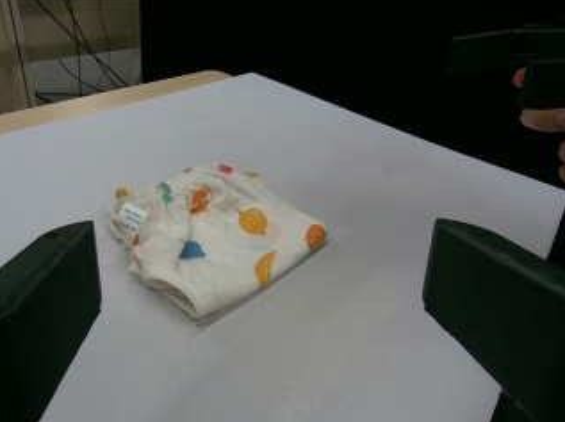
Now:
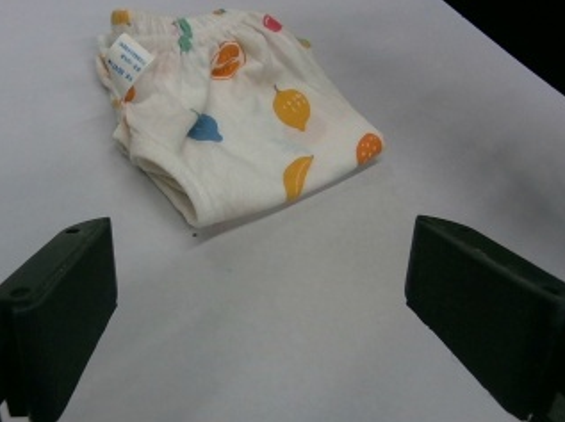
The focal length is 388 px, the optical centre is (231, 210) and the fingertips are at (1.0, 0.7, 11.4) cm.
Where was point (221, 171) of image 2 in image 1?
[208, 276]
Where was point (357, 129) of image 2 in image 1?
[304, 223]
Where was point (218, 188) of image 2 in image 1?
[207, 287]
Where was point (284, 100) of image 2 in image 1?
[246, 217]
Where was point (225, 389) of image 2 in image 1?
out of view
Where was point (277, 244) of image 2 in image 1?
[260, 319]
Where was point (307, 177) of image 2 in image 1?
[273, 266]
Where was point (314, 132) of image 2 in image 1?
[272, 234]
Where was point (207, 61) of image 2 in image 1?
[185, 205]
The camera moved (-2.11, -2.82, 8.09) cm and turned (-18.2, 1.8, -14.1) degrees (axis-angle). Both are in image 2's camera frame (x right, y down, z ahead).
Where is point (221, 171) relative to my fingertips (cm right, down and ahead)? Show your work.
Same point in image 1: (208, 276)
Lens distortion: small
Corrected for the turn = (208, 276) rotated by (18.2, -1.8, 14.1) degrees = (196, 144)
Shift in y = 144 - 171 = -27 px
Pixels from centre = 144 - 210 = -66 px
Depth = (focal length · move down - pixels from centre · move ahead) / shift = (388 · (-2.82) - (-66) · 8.09) / (-27) = (-1094.16 - (-533.94)) / (-27) = -560.22 / (-27) = 20.7 cm
Right of the camera = (x - centre x) · depth / focal length = (221 - 231) · 20.7 / 388 = -0.5 cm
Down from the camera = (y - centre y) · depth / focal length = (171 - 210) · 20.7 / 388 = -2.1 cm
Offset = (right, down, depth) - fingertips = (-0.5, -2.1, 20.7) - (1.0, 0.7, 11.4) = (-1.5, -2.8, 9.3) cm
Is that point where the fingertips would close? no
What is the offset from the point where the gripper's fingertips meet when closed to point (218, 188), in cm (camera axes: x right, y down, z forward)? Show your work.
Same point in image 1: (207, 287)
Lens distortion: small
Corrected for the turn = (207, 287) rotated by (18.2, -1.8, 14.1) degrees = (192, 154)
Shift in y = 154 - 188 = -34 px
Pixels from centre = 154 - 210 = -56 px
Depth = (focal length · move down - pixels from centre · move ahead) / shift = (388 · (-2.82) - (-56) · 8.09) / (-34) = (-1094.16 - (-453.04)) / (-34) = -641.12 / (-34) = 18.9 cm
Right of the camera = (x - centre x) · depth / focal length = (218 - 231) · 18.9 / 388 = -0.6 cm
Down from the camera = (y - centre y) · depth / focal length = (188 - 210) · 18.9 / 388 = -1.1 cm
Offset = (right, down, depth) - fingertips = (-0.6, -1.1, 18.9) - (1.0, 0.7, 11.4) = (-1.6, -1.8, 7.5) cm
Is that point where the fingertips would close? no
